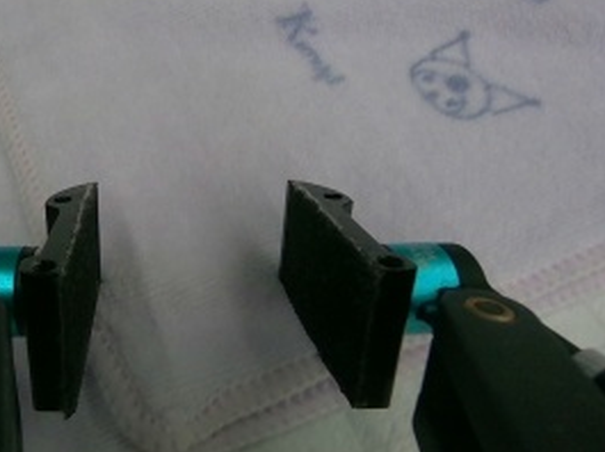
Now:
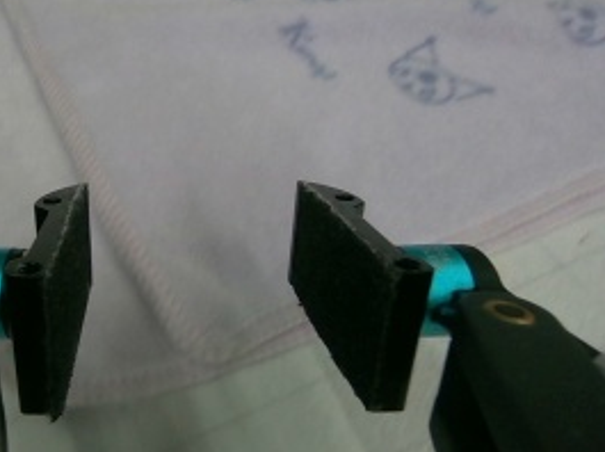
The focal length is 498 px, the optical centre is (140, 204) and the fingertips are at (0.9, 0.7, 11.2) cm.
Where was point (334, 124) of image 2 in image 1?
[337, 143]
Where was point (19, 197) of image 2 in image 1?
out of view
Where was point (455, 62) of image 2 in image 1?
[493, 65]
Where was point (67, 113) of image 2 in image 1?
[13, 121]
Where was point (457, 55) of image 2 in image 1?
[496, 57]
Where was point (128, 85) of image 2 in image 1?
[90, 87]
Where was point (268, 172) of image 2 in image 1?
[251, 204]
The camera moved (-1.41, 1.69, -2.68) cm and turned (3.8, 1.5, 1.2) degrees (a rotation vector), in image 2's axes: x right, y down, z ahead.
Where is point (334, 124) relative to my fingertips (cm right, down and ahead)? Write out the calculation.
In image 1: (337, 143)
Lens distortion: small
With the camera's turn undone = (337, 143) rotated by (-3.8, -1.5, -1.2) degrees = (320, 173)
Shift in y = 173 - 124 = 49 px
Pixels from centre = 173 - 204 = -31 px
Depth = (focal length * move down - pixels from centre * move ahead) / shift = (498 * 1.69 - (-31) * (-2.68)) / 49 = (841.62 - 83.08) / 49 = 758.54 / 49 = 15.5 cm
Right of the camera = (x - centre x) * depth / focal length = (334 - 140) * 15.5 / 498 = 6.0 cm
Down from the camera = (y - centre y) * depth / focal length = (124 - 204) * 15.5 / 498 = -2.5 cm
From the fingertips = (right, down, depth) - fingertips = (6.0, -2.5, 15.5) - (0.9, 0.7, 11.2) = (5.1, -3.2, 4.3) cm
Between the fingers? no
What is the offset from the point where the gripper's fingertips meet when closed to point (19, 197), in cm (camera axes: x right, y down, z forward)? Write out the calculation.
In image 1: out of view, so can't triangulate
Depth ≈ 14.6 cm
Right of the camera = (x - centre x) * depth / focal length = (19 - 140) * 14.6 / 498 = -3.5 cm
Down from the camera = (y - centre y) * depth / focal length = (197 - 204) * 14.6 / 498 = -0.2 cm
From the fingertips = (right, down, depth) - fingertips = (-3.5, -0.2, 14.6) - (0.9, 0.7, 11.2) = (-4.4, -0.9, 3.4) cm
Between the fingers? no
